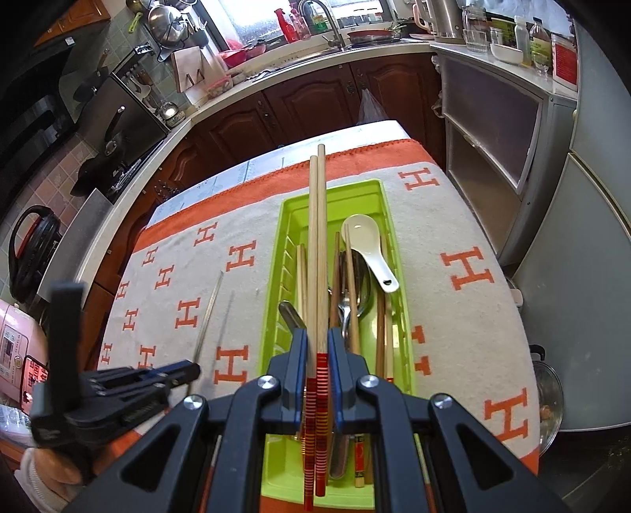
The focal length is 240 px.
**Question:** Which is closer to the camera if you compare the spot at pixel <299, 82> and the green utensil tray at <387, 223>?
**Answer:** the green utensil tray at <387, 223>

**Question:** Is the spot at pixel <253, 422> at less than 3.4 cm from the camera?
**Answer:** no

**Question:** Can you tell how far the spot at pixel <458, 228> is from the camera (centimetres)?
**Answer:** 23.5 cm

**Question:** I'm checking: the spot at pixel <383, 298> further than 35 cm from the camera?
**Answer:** no

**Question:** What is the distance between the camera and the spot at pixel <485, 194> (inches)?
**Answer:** 27.8 in

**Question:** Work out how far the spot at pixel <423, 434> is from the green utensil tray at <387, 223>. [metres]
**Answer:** 0.197 m

